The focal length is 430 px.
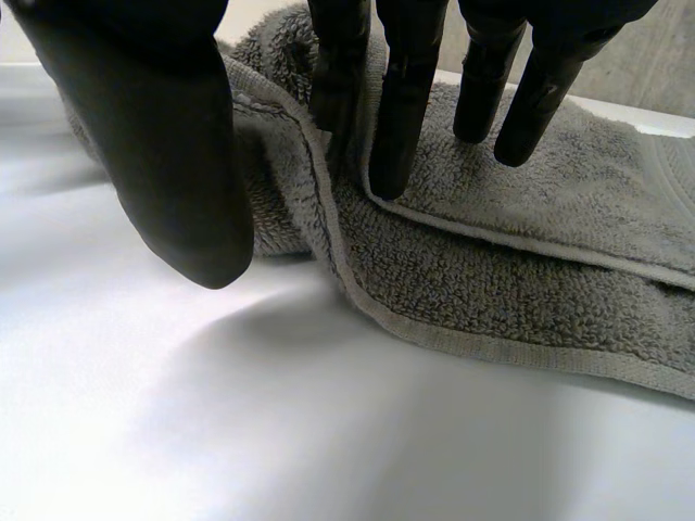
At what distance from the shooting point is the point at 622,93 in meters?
0.599

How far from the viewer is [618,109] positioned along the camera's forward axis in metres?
0.575

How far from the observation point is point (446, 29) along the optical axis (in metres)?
0.754

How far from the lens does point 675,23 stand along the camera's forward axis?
537 mm

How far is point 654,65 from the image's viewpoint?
1.854 ft

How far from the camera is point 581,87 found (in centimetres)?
63.3

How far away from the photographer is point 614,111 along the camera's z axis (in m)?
0.556

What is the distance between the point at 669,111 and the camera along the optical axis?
0.567 m
